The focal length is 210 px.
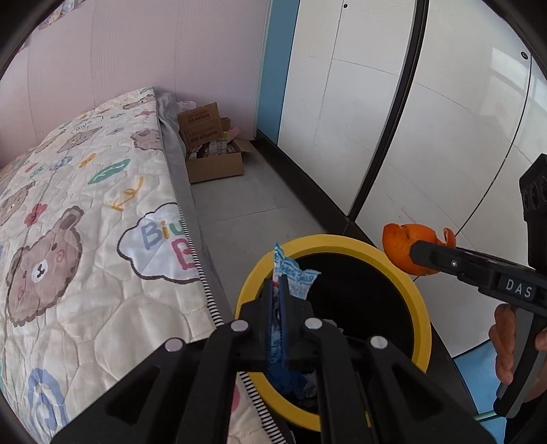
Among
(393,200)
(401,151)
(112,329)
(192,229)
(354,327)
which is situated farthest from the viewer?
(393,200)

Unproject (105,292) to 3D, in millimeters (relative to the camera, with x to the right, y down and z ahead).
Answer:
(-190, 68, 174)

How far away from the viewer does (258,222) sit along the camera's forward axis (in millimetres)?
1093

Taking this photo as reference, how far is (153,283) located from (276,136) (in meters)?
1.305

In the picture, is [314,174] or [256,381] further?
[314,174]

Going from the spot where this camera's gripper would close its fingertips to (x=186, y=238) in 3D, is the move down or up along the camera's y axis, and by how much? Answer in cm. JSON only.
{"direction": "up", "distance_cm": 2.7}

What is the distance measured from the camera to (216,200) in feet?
3.837

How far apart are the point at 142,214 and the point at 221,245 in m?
0.707

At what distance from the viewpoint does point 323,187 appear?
100.6cm

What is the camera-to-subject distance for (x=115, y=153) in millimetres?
384

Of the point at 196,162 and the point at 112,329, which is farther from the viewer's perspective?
the point at 196,162

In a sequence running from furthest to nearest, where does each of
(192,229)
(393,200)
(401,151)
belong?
(393,200)
(401,151)
(192,229)

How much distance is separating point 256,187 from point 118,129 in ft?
2.953

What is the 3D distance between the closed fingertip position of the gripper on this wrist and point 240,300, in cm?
10.7

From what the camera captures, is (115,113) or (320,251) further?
(115,113)

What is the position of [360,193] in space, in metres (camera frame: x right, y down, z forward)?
(0.354, -0.159, 0.800)

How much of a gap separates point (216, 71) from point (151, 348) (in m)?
1.560

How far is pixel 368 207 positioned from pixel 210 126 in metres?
1.050

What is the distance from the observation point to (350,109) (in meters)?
0.694

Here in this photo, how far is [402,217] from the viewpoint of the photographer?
64.1 cm

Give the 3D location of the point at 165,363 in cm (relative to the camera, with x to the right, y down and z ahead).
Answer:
(-3.6, 4.4, 5.4)

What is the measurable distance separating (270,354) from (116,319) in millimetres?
190

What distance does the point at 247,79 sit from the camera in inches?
47.95

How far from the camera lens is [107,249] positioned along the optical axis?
212 mm

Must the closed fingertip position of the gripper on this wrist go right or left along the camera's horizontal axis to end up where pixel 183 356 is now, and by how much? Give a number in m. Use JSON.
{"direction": "left", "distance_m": 0.032}

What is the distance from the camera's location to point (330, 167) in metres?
0.918

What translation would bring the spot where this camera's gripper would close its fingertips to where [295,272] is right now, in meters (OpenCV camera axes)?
(0.014, -0.009, 0.005)
